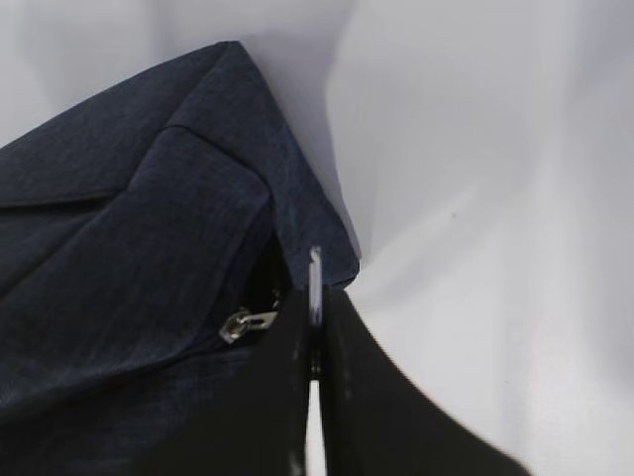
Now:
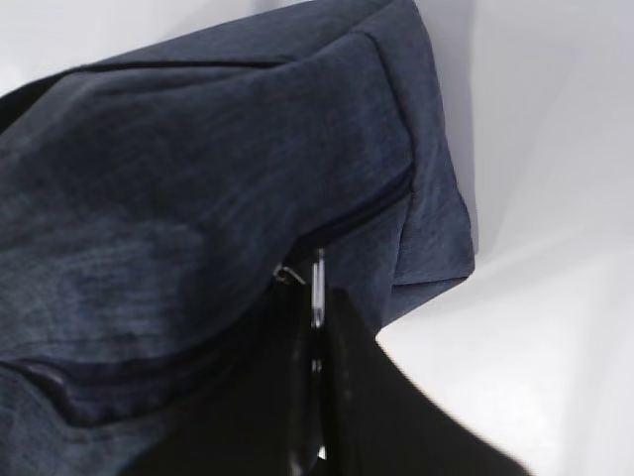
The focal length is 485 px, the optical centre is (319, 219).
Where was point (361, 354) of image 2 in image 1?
on the gripper
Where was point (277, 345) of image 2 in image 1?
on the gripper
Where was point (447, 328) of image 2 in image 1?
hidden
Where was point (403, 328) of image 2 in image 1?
hidden
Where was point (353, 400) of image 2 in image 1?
on the gripper
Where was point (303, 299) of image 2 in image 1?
on the gripper
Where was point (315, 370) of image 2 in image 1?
on the gripper
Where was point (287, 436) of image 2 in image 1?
on the gripper
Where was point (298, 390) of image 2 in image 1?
on the gripper
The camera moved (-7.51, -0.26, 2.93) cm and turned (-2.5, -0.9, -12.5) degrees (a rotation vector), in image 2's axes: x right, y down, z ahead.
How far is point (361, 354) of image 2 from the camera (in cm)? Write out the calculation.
Match in image 1: it moves with the camera, so can't triangulate
Depth by eye ≈ 8.7 cm
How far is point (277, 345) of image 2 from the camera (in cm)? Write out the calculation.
Match in image 1: it moves with the camera, so can't triangulate
Depth by eye ≈ 9.0 cm
